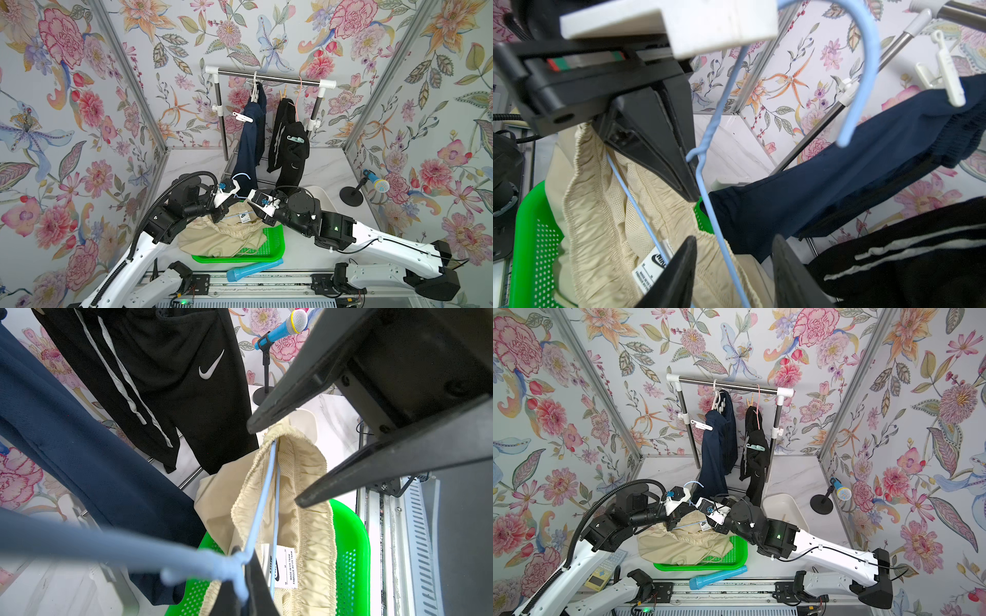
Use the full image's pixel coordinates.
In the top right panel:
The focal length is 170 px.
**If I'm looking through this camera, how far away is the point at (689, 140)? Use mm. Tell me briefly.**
It's 114 mm away.

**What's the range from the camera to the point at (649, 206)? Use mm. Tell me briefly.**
The depth is 176 mm.

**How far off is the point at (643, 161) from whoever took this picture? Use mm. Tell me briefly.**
126 mm, roughly.

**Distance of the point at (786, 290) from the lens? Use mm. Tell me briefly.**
Looks like 75 mm.

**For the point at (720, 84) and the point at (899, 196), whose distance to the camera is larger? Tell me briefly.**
The farther one is the point at (720, 84).

